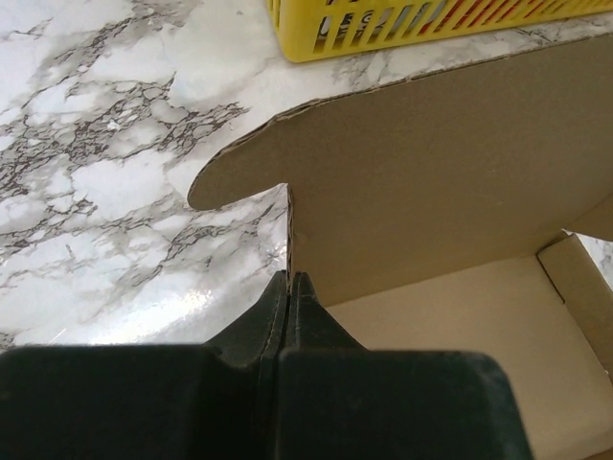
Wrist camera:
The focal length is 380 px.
Q: The spot at pixel (147, 248) closer than the spot at pixel (496, 17)?
A) No
B) Yes
A: B)
Q: Let me know the depth of the spot at pixel (28, 262).
A) 38.7 cm
B) 22.6 cm
C) 66.5 cm
D) 114.2 cm
A: B)
Q: Where along the depth axis is the spot at pixel (169, 256), counting from the camera?
A) 34.7 cm
B) 24.2 cm
A: B)
Q: Estimate the camera's range to the spot at pixel (216, 147).
A) 26.2 cm
B) 38.3 cm
A: A)
Q: Give me the range from the camera to the spot at pixel (150, 177).
A) 25.0 cm
B) 14.6 cm
A: A)
Q: Measure how far the spot at pixel (0, 170) and the spot at pixel (169, 256) are from each other.
A) 55.7 cm
B) 25.5 cm
C) 11.7 cm
D) 121.4 cm
A: C)
Q: How far is the spot at pixel (0, 170) from where the picture was taken?
A) 23.3 cm
B) 40.1 cm
C) 13.5 cm
D) 69.0 cm
A: A)
Q: How far is the spot at pixel (150, 177) located from the spot at pixel (147, 248)?
A) 9.4 cm
B) 6.7 cm
C) 4.8 cm
D) 3.4 cm
A: C)
